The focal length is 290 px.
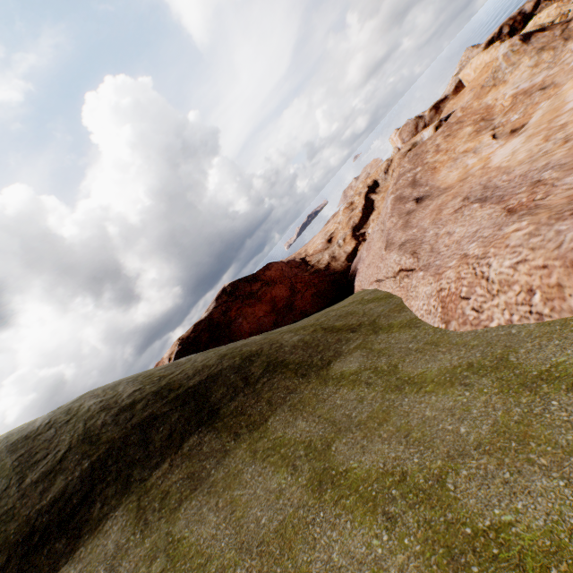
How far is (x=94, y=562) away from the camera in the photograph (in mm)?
7441

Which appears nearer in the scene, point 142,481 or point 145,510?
point 145,510

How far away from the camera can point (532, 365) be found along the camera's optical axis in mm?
5469

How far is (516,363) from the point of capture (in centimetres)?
579

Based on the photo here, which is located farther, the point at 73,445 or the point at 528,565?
the point at 73,445

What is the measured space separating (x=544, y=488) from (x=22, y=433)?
742 inches

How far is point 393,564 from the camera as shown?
3.81 metres

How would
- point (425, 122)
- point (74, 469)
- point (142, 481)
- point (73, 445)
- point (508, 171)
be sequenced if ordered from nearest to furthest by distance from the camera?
point (142, 481), point (74, 469), point (73, 445), point (508, 171), point (425, 122)

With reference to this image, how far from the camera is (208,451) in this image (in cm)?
918

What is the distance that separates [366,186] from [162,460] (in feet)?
152

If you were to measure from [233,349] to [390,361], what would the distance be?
914 cm

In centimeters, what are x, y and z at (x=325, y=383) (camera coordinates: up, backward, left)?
(-337, -995, -135)

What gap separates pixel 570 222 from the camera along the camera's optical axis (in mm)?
6664

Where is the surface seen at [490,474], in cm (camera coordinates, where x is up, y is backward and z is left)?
(-267, -405, -288)

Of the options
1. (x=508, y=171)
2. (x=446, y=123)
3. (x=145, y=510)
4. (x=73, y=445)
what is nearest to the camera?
(x=145, y=510)

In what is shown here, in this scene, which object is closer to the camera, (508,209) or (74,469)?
(508,209)

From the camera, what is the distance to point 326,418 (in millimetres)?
8164

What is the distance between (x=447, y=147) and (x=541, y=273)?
73.6ft

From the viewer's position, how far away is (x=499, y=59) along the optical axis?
2569 centimetres

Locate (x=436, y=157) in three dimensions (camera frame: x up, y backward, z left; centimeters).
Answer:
(1101, -2439, -1277)

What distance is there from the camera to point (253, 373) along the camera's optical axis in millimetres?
12234

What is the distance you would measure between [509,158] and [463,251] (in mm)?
6531

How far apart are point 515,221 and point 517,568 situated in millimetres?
8275
